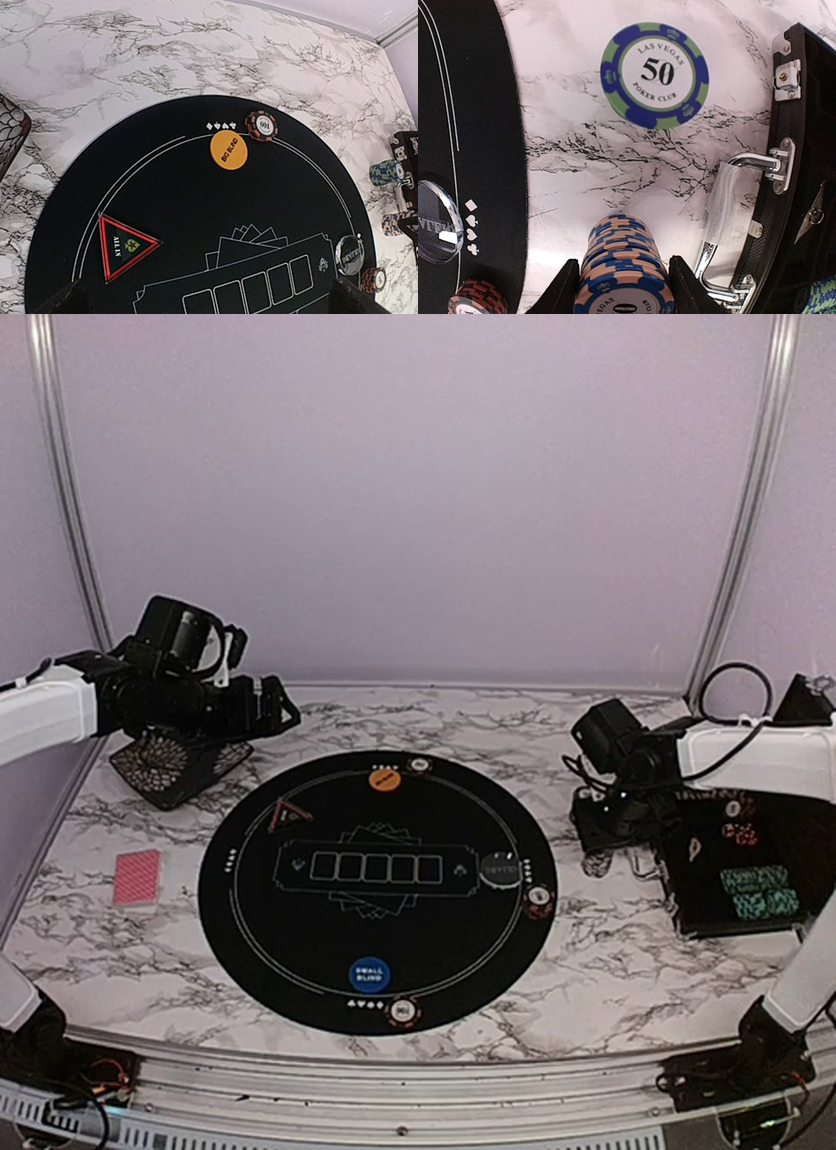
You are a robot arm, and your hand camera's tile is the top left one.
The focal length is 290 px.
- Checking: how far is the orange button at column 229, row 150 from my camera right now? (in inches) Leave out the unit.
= 13.3
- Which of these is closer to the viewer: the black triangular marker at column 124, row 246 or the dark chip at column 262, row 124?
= black triangular marker
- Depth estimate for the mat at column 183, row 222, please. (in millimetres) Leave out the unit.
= 290
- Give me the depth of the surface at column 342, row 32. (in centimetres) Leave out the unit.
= 57.2
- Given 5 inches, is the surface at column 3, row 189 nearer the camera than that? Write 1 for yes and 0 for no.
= 0
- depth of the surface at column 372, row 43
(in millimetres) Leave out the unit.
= 640
